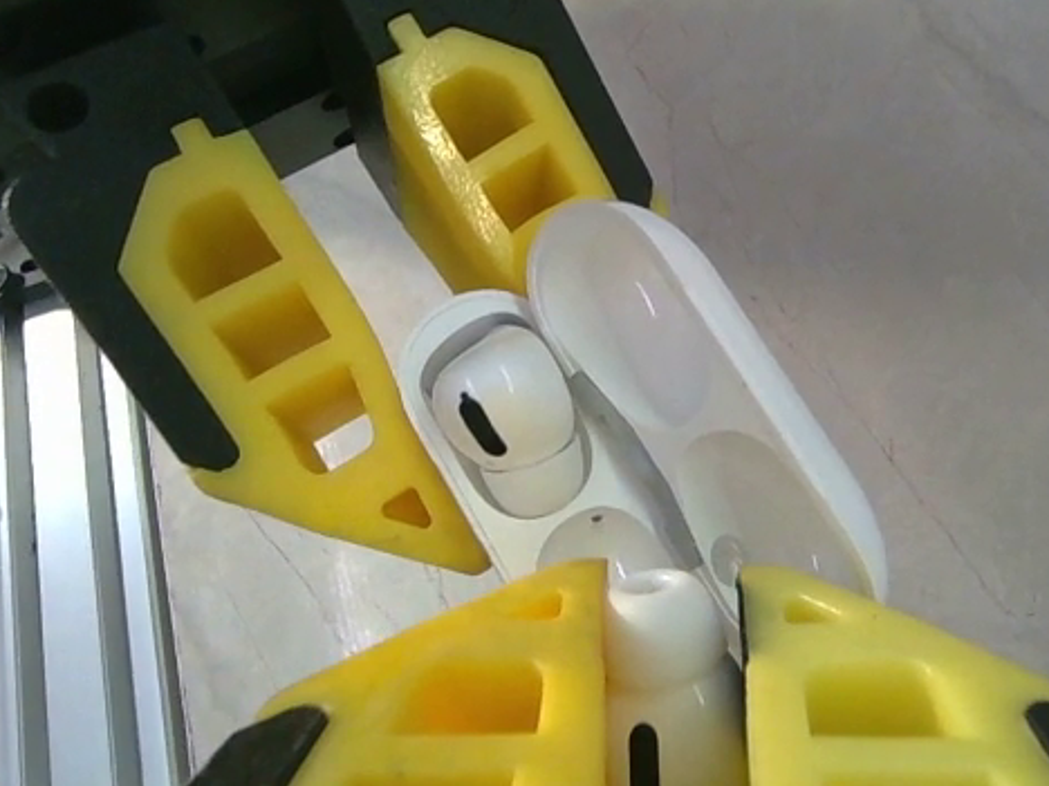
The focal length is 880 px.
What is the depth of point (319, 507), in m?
0.10
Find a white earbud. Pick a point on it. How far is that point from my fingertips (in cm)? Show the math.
Where the fingertips would meet: pixel (673, 614), depth ≈ 9.3 cm
White earbud: pixel (503, 408), depth ≈ 9.9 cm
Forward = object depth − fingertip depth = 9.9 − 9.3 = 0.6 cm
Right of the fingertips ≈ -1.9 cm
Down from the fingertips ≈ -2.1 cm
Distance = √(forward² + right² + down²) = √(0.6² + (-1.9)² + (-2.1)²) = 2.9 cm
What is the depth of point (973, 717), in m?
0.06
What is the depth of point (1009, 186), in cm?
34.3
